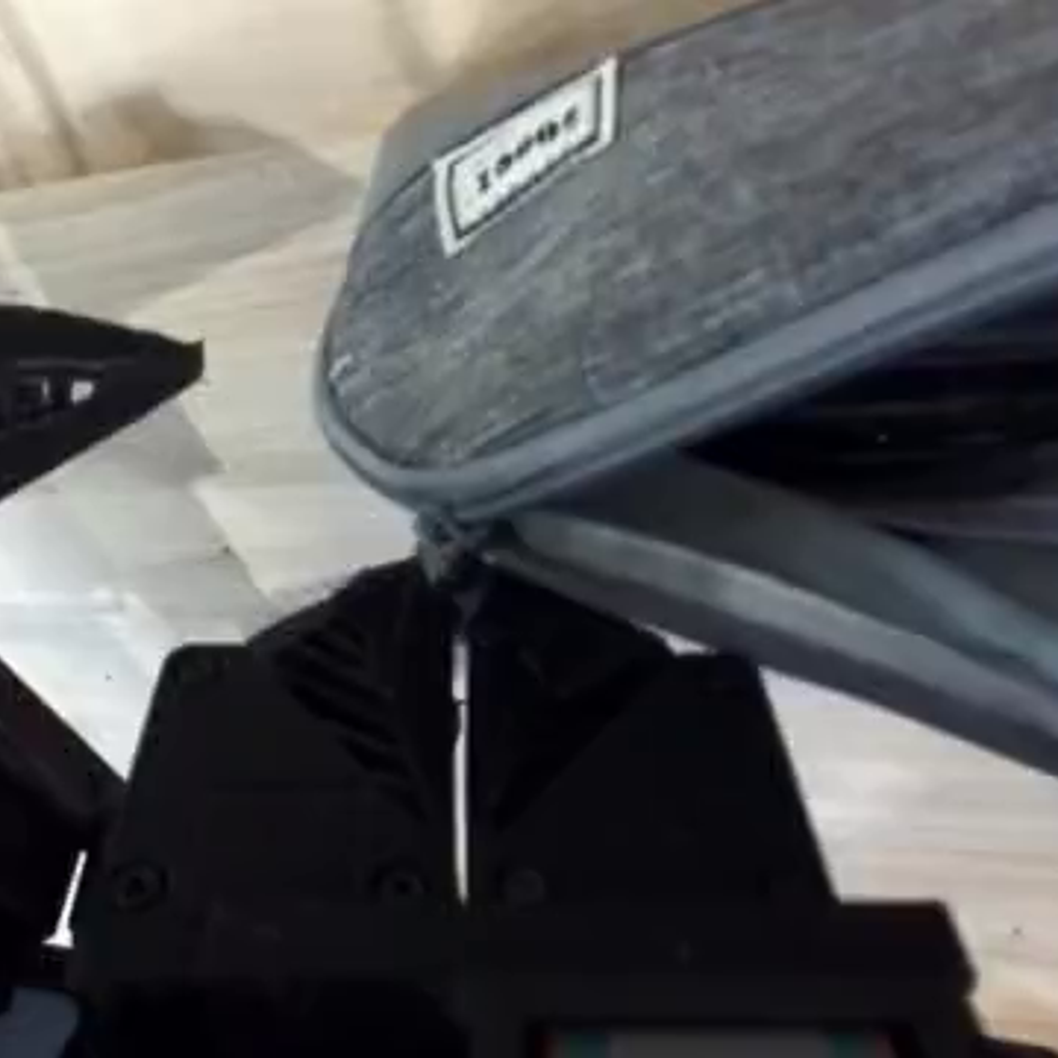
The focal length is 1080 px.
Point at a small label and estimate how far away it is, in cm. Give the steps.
Location: (562, 130)
Endpoints: (439, 212), (616, 86)
Size in pixels = √((616 − 439)² + (212 − 86)²) = 217 px
True size ≈ 3.6 cm
Depth = focal length × true size ÷ size in pixels = 1080 × 3.6 ÷ 217 = 17.9 cm
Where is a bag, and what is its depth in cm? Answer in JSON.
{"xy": [809, 362], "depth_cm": 12.8}
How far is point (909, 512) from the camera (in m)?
0.191
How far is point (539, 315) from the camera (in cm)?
15.8
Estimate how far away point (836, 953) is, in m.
0.098
